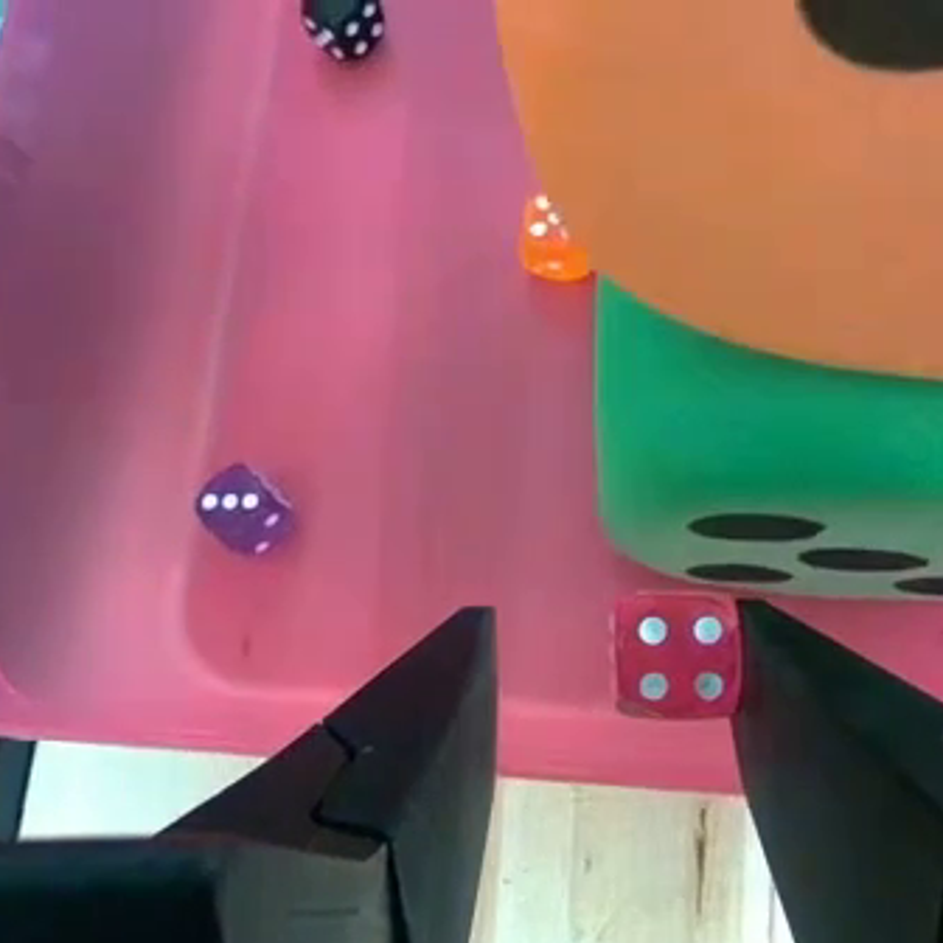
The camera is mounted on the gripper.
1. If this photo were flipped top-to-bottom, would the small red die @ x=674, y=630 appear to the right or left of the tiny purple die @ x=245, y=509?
right
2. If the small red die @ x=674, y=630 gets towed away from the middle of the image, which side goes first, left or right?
right
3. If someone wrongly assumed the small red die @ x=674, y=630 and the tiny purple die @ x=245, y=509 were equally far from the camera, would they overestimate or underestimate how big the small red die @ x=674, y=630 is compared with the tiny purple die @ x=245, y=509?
overestimate
